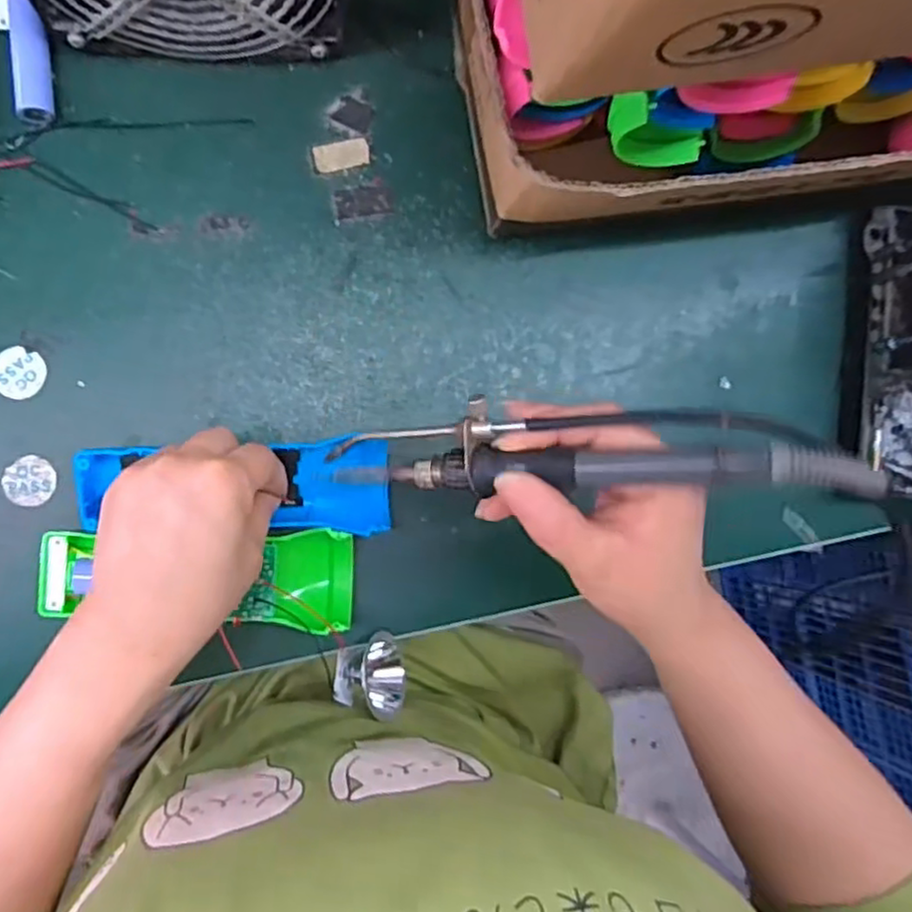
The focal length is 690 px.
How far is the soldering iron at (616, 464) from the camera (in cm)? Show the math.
Edge pixels: (325, 461), (871, 464)
True size parallel to the image plane: about 20.7 cm
Apparent size = sqrt((871 - 325)^2 + (464 - 461)^2) = 546 px
Distance from the camera = focal length * true size / apparent size = 690 * 20.7 / 546 = 26.2 cm
